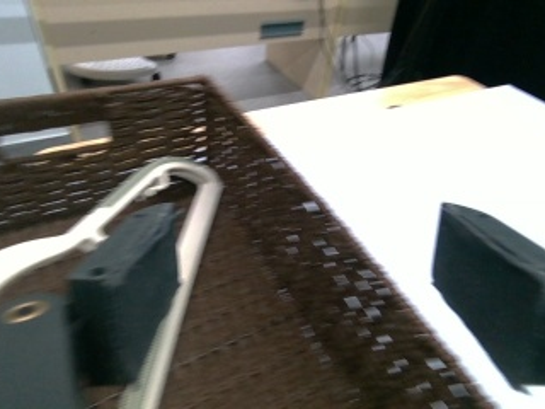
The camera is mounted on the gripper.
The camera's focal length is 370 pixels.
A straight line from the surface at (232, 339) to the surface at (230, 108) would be eighteen centimetres long.
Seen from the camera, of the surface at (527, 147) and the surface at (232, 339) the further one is the surface at (527, 147).
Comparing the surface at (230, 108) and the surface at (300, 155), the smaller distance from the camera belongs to the surface at (230, 108).
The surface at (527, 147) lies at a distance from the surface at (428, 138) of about fifteen centimetres.
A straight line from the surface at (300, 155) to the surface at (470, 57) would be one hundred seventeen centimetres long.
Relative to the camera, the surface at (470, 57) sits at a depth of one hundred thirty-one centimetres.
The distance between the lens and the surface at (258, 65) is two hundred eighteen centimetres.
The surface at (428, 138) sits fifty-three centimetres from the camera.
